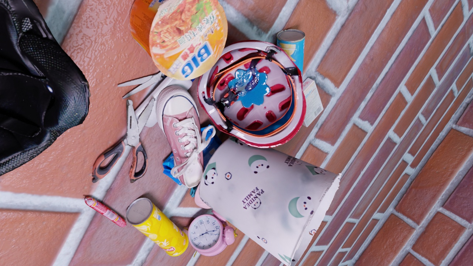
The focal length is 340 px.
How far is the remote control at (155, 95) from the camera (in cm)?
69.3
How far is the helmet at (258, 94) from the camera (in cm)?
74.4
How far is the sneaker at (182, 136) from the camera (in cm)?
70.7
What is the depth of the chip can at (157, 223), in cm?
86.4
